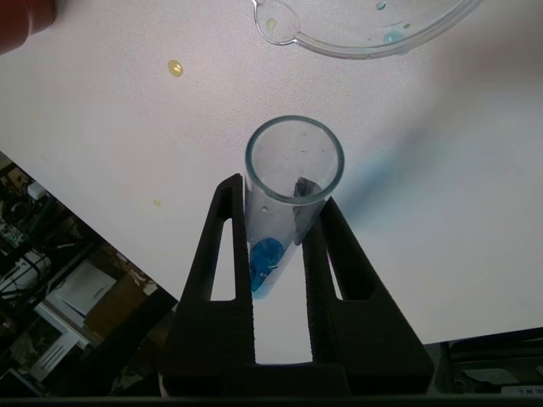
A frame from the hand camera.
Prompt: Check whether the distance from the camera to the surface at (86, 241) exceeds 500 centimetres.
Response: No

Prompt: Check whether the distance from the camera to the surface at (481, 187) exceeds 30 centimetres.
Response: No

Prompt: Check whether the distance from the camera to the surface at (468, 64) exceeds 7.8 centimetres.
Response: Yes

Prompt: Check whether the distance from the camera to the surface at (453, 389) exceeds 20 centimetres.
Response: Yes

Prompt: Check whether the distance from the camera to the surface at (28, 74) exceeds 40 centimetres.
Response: No

